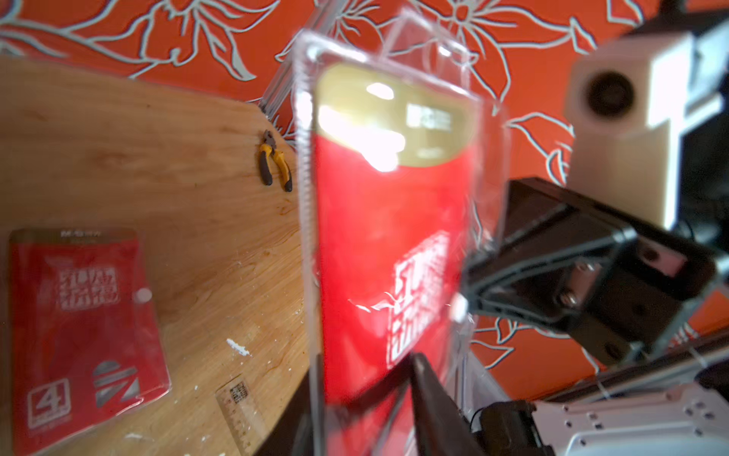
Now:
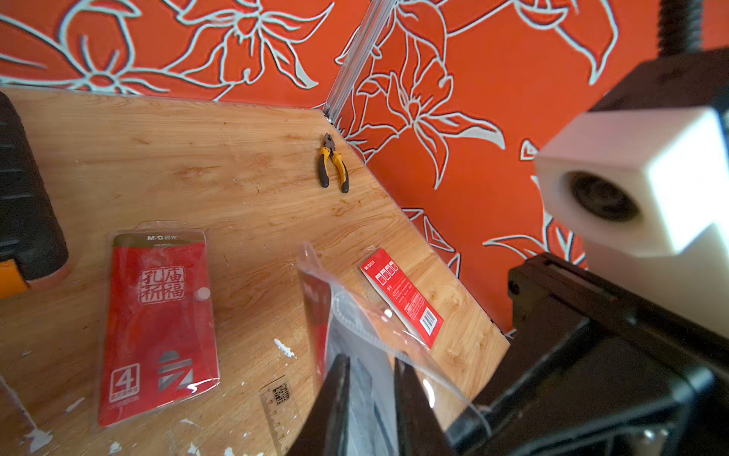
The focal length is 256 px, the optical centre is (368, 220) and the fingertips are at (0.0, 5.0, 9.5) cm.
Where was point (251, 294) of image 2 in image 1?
[196, 294]
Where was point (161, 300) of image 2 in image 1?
[88, 305]
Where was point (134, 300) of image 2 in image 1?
[47, 308]
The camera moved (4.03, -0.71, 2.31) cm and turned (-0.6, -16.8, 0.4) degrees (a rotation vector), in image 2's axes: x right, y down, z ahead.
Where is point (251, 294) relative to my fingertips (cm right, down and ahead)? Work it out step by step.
Same point in image 1: (196, 294)
Lens distortion: small
With the camera's turn undone = (196, 294) rotated by (0.6, 16.8, -0.4) degrees = (290, 282)
Shift in x = 290 − 251 = 39 px
Pixels from centre = 290 − 368 = -78 px
Depth = (focal length × move right − pixels from centre × move ahead) / shift = (256 × 4.03 − (-78) × 2.31) / 39 = (1031.68 − (-180.18)) / 39 = 1211.86 / 39 = 31.1 cm
Right of the camera ≈ -14.3 cm
Down from the camera ≈ 8.3 cm
From the fingertips = (right, down, depth) − fingertips = (-14.3, 8.3, 31.1) − (0.0, 5.0, 9.5) = (-14.3, 3.3, 21.6) cm
Between the fingers? no
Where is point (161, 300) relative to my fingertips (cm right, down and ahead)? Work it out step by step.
Same point in image 1: (88, 305)
Lens distortion: small
With the camera's turn undone = (88, 305) rotated by (0.6, 16.8, -0.4) degrees = (217, 285)
Shift in x = 217 − 161 = 56 px
Pixels from centre = 217 − 368 = -151 px
Depth = (focal length × move right − pixels from centre × move ahead) / shift = (256 × 4.03 − (-151) × 2.31) / 56 = (1031.68 − (-348.81)) / 56 = 1380.49 / 56 = 24.7 cm
Right of the camera ≈ -20.1 cm
Down from the camera ≈ 7.2 cm
From the fingertips = (right, down, depth) − fingertips = (-20.1, 7.2, 24.7) − (0.0, 5.0, 9.5) = (-20.1, 2.2, 15.2) cm
Between the fingers? no
